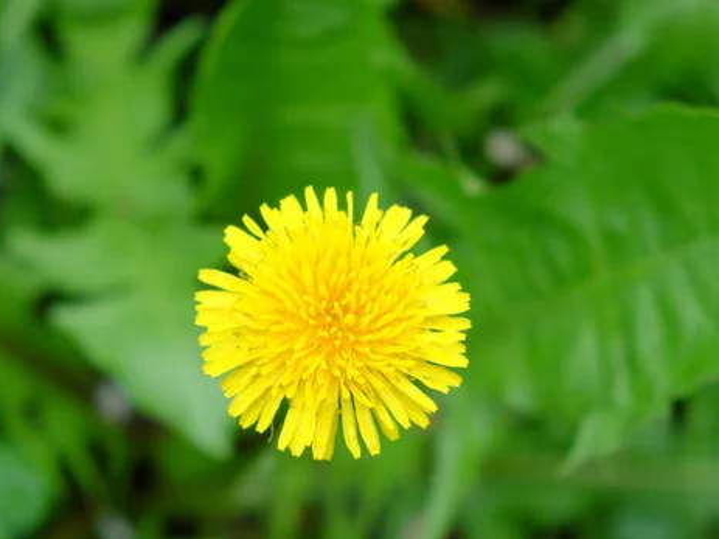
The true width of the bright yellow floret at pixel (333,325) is 39 millimetres.
